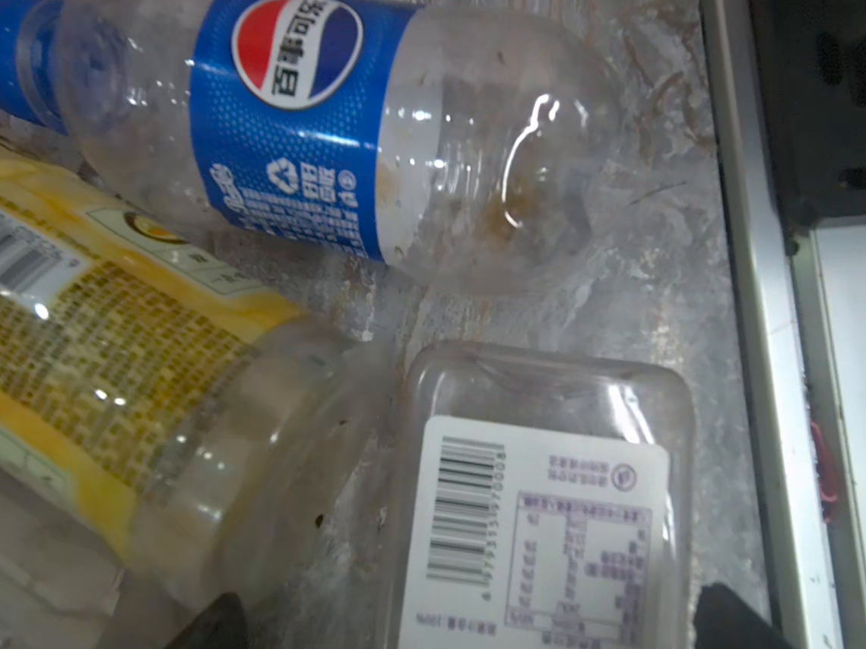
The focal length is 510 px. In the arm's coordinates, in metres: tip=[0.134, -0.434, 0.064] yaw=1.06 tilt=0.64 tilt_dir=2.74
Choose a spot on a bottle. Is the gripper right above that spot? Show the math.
Bottle: at (407, 136)
Going straight down, the gripper lands at: (467, 621)
Offset right in the image ≈ -0.012 m
Offset up in the image ≈ 0.089 m
Image right, in the arm's axes = (cos(yaw), sin(yaw)) = (cos(1.06), sin(1.06)) = (0.489, 0.872)
Image up, in the arm's axes = (-sin(yaw), cos(yaw)) = (-0.872, 0.489)
Move = offset right × image right + offset up × image up = -0.012 × (0.489, 0.872) + 0.089 × (-0.872, 0.489) = (-0.083, 0.033) m
Target = tip + move = (0.134, -0.434) + (-0.083, 0.033) = (0.051, -0.401) m
Distance to move = √((-0.083)² + 0.033²) = 0.089 m
Lined up (within 0.02 m)? 0.089 ≥ 0.02, so no
